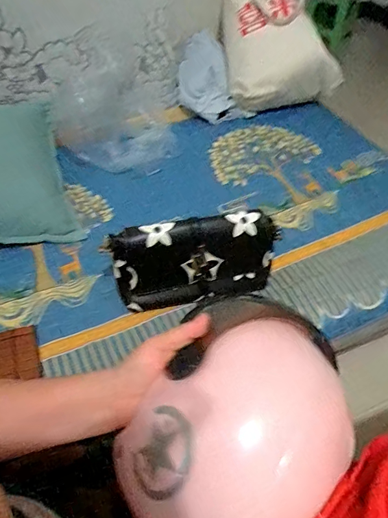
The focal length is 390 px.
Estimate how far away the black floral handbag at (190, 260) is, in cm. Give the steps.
Opposite edges: (112, 266), (279, 239)
Actual size: about 29.4 cm
Size in the image = sqrt((279 - 112)^2 + (266 - 239)^2) = 169 px
Depth = focal length * actual size / size in the image = 390 * 29.4 / 169 = 67.8 cm
